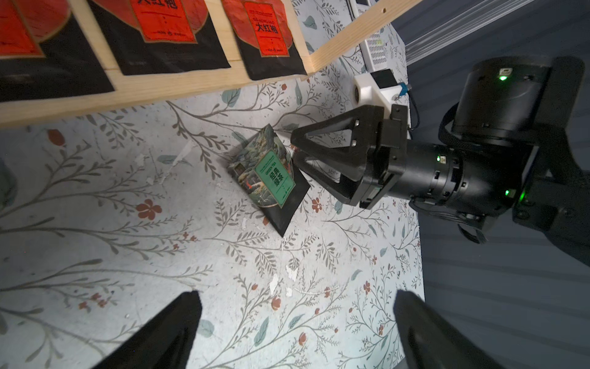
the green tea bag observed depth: 21.3 centimeters
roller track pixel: No roller track in this image
